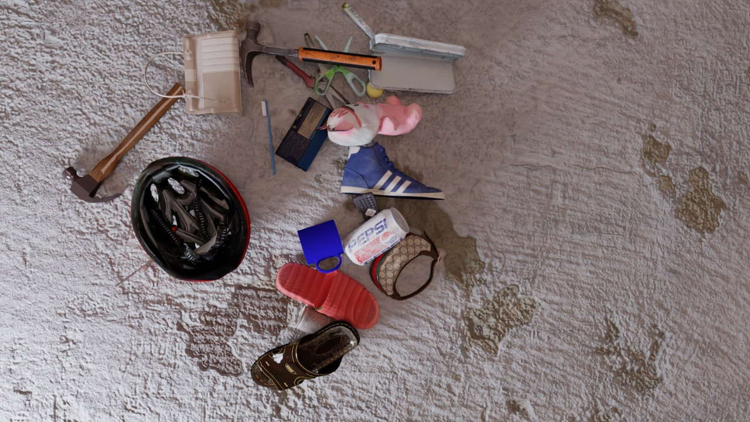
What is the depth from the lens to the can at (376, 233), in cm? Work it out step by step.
Opposite edges: (348, 257), (403, 216)
Real span across the line of sight ≈ 15.1 cm
Span in pixels = sqrt((403 - 348)^2 + (257 - 216)^2) = 69 px
Focal length ≈ 540 px
Depth = focal length * real span / span in pixels = 540 * 15.1 / 69 = 118.2 cm
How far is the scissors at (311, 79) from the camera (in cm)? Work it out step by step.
Opposite edges: (305, 33), (348, 104)
Real span across the line of sight ≈ 18.6 cm
Span in pixels = sqrt((348 - 305)^2 + (104 - 33)^2) = 83 px
Depth = focal length * real span / span in pixels = 540 * 18.6 / 83 = 121.0 cm
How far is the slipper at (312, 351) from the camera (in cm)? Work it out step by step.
Opposite edges: (254, 381), (358, 335)
Real span across the line of sight ≈ 24.7 cm
Span in pixels = sqrt((358 - 254)^2 + (381 - 335)^2) = 114 px
Depth = focal length * real span / span in pixels = 540 * 24.7 / 114 = 117.0 cm
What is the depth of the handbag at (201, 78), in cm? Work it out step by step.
Opposite edges: (144, 72), (240, 72)
Real span across the line of sight ≈ 20.7 cm
Span in pixels = 240 - 144 = 96 px
Depth = focal length * real span / span in pixels = 540 * 20.7 / 96 = 116.4 cm
